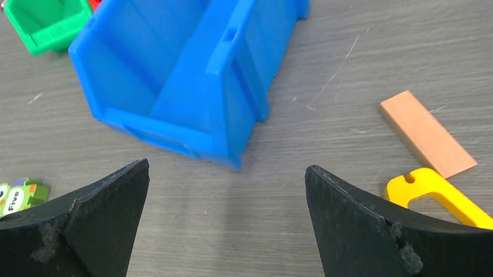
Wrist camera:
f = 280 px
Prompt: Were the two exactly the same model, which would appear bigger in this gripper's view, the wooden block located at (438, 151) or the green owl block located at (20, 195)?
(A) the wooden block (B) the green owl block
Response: A

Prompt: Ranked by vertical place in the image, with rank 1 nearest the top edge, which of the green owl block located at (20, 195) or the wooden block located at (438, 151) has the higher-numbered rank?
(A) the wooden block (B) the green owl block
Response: B

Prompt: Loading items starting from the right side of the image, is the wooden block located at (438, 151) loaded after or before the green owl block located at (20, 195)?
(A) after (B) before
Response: B

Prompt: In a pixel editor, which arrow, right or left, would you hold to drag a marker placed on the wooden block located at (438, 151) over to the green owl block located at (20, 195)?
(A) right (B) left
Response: B

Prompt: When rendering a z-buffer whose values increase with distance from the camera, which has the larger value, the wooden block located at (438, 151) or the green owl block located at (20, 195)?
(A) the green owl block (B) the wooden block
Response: A

